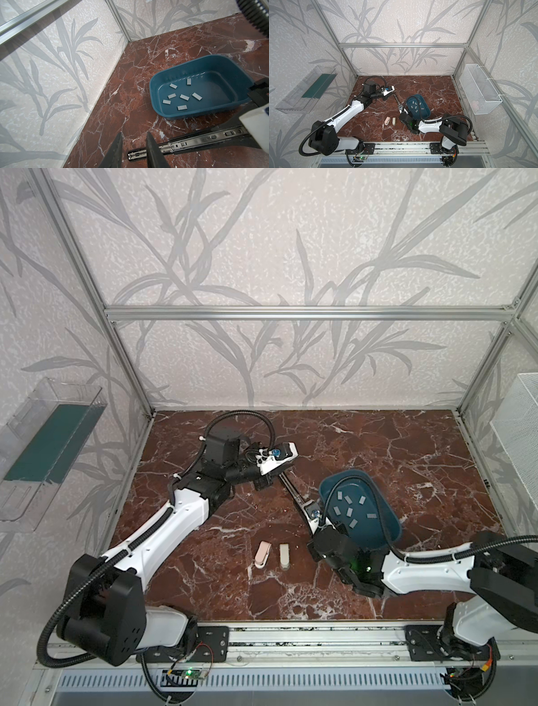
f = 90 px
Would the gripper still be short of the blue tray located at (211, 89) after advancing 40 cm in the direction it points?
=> no
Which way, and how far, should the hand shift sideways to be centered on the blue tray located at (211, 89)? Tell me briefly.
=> Probably 25.1 cm to the right.
